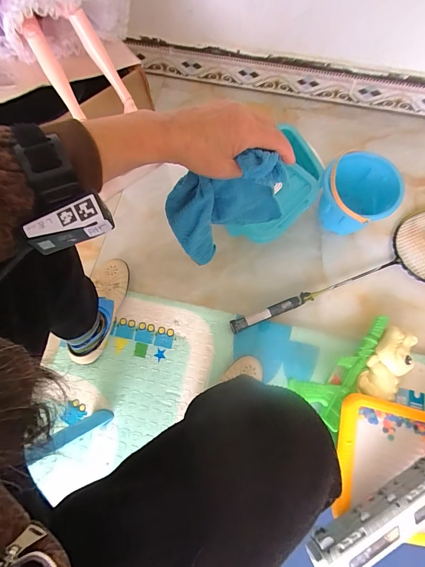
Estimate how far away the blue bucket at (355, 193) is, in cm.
72.3
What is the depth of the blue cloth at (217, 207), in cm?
41.1
